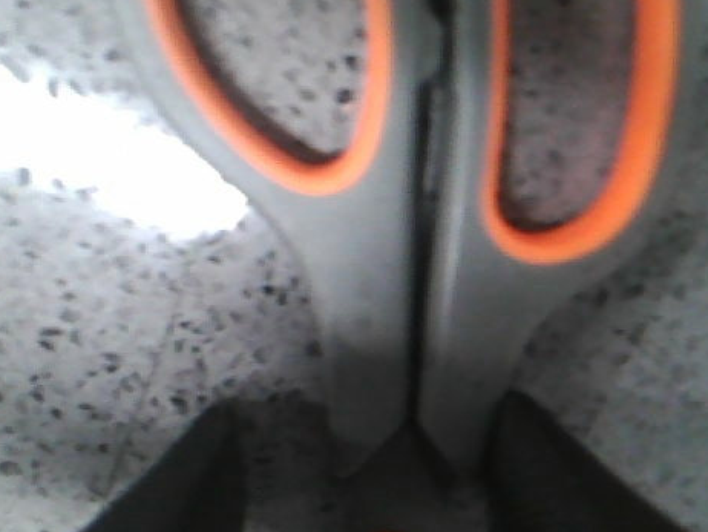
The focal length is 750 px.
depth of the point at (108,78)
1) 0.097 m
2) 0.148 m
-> 1
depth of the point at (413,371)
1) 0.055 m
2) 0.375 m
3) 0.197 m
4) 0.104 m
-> 4
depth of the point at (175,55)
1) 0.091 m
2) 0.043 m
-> 1
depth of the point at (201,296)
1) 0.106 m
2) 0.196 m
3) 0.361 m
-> 1
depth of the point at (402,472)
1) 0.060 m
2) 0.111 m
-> 2
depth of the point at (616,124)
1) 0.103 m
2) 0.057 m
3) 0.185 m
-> 1
